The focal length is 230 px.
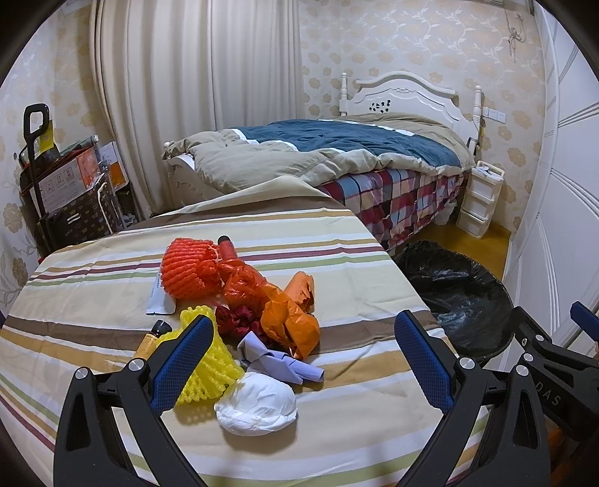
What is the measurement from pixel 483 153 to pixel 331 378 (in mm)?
2207

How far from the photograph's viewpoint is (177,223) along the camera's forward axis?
1.282ft

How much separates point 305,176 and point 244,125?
185.0 centimetres

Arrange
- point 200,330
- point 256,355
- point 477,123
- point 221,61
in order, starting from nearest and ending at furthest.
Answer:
point 200,330 → point 256,355 → point 477,123 → point 221,61

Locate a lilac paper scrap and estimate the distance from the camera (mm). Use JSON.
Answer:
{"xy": [279, 358], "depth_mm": 166}

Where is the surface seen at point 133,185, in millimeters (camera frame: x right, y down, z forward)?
(-1347, -532, 1436)

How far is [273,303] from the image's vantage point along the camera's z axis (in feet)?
0.613

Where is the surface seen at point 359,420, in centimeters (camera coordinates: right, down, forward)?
(4.6, 13.0, 13.9)

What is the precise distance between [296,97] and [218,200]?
2.369 meters

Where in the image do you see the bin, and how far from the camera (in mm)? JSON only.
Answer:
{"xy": [461, 300], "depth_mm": 398}

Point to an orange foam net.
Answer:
(185, 268)

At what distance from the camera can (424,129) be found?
141.3 centimetres

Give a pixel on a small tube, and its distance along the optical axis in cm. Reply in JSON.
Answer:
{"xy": [152, 337], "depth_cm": 17.4}

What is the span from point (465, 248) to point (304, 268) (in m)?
1.604

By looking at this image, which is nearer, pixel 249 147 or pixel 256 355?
pixel 256 355

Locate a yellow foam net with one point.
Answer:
(210, 369)

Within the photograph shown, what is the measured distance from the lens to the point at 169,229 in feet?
1.224

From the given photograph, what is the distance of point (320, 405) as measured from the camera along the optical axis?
0.498ft

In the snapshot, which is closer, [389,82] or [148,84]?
[148,84]

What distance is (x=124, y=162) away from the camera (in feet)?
4.289

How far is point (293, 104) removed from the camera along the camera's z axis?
2.155 m

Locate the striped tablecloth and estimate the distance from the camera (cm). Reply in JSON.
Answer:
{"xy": [337, 431], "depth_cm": 13.3}

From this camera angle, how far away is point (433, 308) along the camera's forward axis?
42.4 cm
